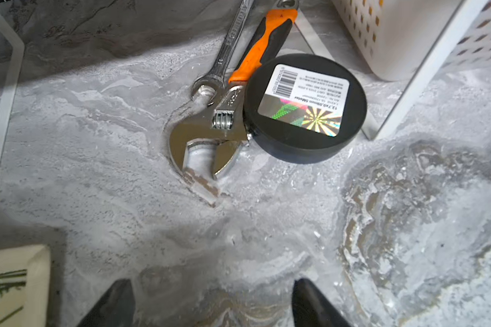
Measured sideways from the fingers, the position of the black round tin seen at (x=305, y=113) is 64 mm right.
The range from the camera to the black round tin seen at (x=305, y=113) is 181 mm.
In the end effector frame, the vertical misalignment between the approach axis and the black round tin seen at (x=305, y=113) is 23 mm up.
